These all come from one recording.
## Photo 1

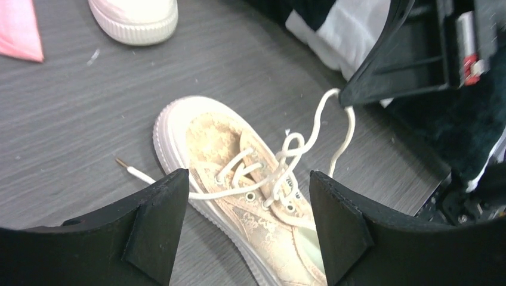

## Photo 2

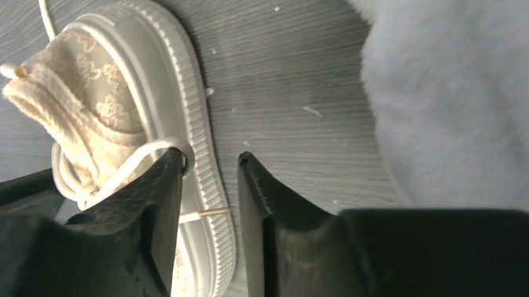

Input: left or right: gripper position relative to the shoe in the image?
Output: Right
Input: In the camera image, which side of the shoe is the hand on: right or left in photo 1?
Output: Right
